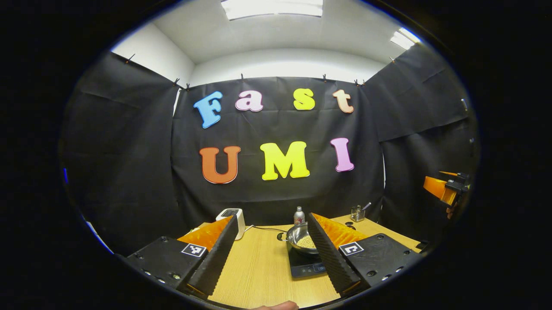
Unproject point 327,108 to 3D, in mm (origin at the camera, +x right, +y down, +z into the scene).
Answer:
(454, -488, 1070)

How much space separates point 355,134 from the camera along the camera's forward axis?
1.00 m

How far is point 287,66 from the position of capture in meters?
1.21

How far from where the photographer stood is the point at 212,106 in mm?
1004

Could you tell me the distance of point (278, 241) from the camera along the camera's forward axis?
59.4 centimetres

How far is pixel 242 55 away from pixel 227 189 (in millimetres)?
1759

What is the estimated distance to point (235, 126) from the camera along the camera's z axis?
1.00 m

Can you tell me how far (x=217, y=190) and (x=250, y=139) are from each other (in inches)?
19.33

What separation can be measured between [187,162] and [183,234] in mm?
659

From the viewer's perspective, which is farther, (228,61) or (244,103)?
(228,61)

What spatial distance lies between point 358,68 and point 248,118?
5.378 feet

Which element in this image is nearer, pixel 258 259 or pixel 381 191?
pixel 258 259

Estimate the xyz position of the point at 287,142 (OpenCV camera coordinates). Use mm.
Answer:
(98, -127, 1032)

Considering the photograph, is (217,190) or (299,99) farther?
(299,99)

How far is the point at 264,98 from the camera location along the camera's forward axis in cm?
106.8

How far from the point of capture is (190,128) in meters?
0.95

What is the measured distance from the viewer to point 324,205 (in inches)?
36.30

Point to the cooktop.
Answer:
(305, 266)
